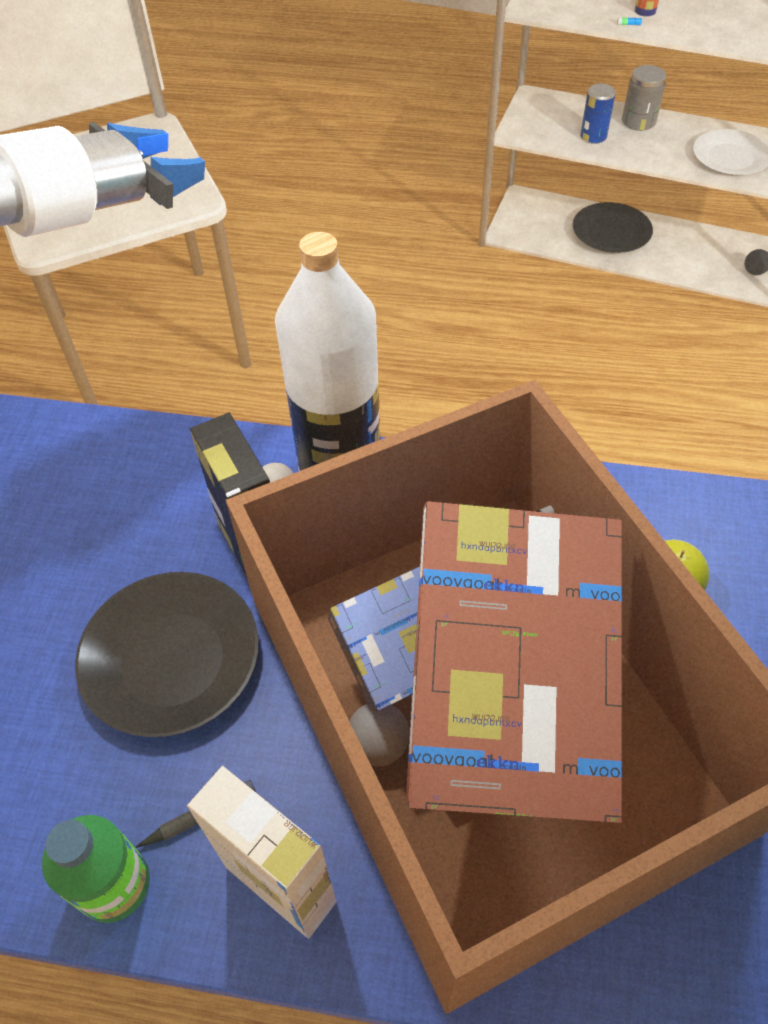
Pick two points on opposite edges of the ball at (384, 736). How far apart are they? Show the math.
True size ≈ 4.5 cm
Edges: (373, 712), (396, 759)
Apparent size = √((396 - 373)² + (759 - 712)²) = 52 px
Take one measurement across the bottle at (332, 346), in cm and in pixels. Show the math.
True size ≈ 8.5 cm
Edges: (280, 355), (376, 340)
Apparent size = √((376 - 280)² + (355 - 340)²) = 97 px
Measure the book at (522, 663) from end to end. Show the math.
True size ≈ 22.7 cm
Edges: (513, 814), (532, 511)
Apparent size = √((532 - 513)² + (814 - 511)²) = 304 px
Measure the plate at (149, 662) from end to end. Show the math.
True size ≈ 16.8 cm
Edges: (82, 696), (251, 612)
Apparent size = √((251 - 82)² + (696 - 612)²) = 189 px
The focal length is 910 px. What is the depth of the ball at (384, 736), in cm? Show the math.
Distance from the camera = focal length · true size / apparent size = 910 · 4.5 / 52 = 78.8 cm
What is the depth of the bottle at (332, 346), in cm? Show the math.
Distance from the camera = focal length · true size / apparent size = 910 · 8.5 / 97 = 79.7 cm
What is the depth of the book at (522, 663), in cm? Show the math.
Distance from the camera = focal length · true size / apparent size = 910 · 22.7 / 304 = 68.0 cm
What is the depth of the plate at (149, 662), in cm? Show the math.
Distance from the camera = focal length · true size / apparent size = 910 · 16.8 / 189 = 80.9 cm
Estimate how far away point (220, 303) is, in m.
2.401
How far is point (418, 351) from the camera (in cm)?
228.3
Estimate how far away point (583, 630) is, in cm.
69.8
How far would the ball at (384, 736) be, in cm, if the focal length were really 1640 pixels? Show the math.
Distance from the camera = focal length · true size / apparent size = 1640 · 4.5 / 52 = 141.9 cm
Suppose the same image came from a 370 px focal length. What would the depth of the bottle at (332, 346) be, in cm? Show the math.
Distance from the camera = focal length · true size / apparent size = 370 · 8.5 / 97 = 32.4 cm
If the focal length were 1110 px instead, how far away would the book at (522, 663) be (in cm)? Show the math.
Distance from the camera = focal length · true size / apparent size = 1110 · 22.7 / 304 = 82.9 cm
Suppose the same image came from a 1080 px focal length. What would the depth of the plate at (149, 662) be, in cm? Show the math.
Distance from the camera = focal length · true size / apparent size = 1080 · 16.8 / 189 = 96.0 cm
